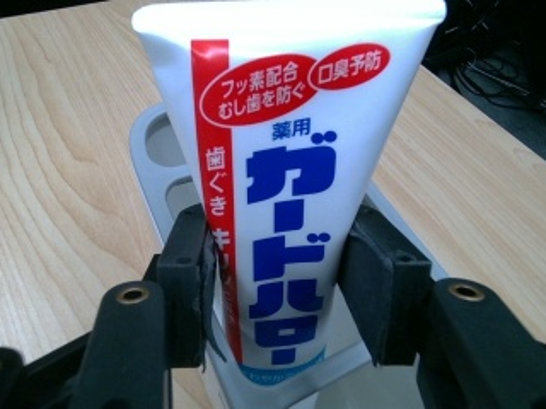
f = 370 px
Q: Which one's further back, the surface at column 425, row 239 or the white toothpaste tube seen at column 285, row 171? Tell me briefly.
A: The surface at column 425, row 239, I'd say.
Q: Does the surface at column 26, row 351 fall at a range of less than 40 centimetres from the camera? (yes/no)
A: Yes
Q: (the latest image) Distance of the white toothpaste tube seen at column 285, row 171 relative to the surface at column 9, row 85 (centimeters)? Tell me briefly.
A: Somewhere around 33.3 centimetres.
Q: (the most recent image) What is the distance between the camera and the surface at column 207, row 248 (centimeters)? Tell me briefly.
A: The depth is 7.9 centimetres.
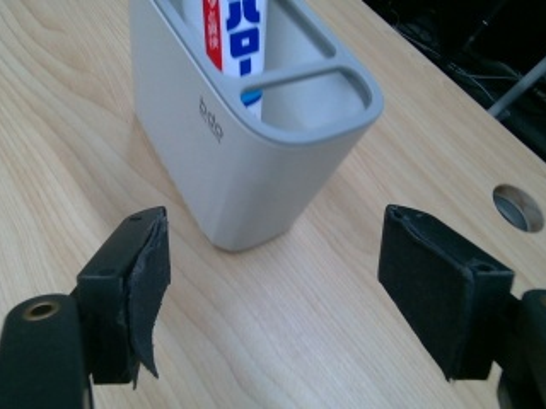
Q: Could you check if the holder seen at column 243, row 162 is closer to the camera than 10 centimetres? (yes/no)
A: No
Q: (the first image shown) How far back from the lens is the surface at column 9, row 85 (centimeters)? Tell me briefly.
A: Around 29.6 centimetres.
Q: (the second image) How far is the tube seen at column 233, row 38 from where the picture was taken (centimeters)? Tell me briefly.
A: Depth: 17.9 centimetres.
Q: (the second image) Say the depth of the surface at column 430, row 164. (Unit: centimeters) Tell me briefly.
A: Roughly 33.9 centimetres.
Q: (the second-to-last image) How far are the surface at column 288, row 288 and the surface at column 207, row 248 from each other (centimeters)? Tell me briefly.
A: I'd say 2.1 centimetres.
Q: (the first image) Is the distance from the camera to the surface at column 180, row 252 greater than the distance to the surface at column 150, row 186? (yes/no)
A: No
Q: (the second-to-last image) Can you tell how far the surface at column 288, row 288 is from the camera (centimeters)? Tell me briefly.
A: Estimated at 8.5 centimetres.
